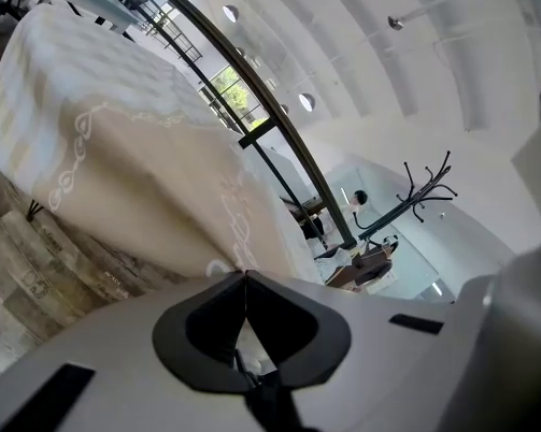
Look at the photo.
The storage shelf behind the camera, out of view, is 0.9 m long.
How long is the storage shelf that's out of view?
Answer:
The storage shelf is 0.9 m long.
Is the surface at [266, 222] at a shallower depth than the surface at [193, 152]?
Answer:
nope
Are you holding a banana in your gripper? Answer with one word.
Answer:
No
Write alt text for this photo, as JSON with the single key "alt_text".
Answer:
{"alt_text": "A tilted wide-angle view from a gripper with black fingers, showing a draped cloth, a dark coat stand and a white ceiling with round lights."}
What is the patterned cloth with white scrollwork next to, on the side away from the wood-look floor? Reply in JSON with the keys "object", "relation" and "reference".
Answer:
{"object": "patterned cloth", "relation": "next to", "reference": "dark railing"}
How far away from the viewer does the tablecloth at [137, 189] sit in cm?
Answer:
11.0
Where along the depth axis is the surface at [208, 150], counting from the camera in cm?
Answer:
28.8
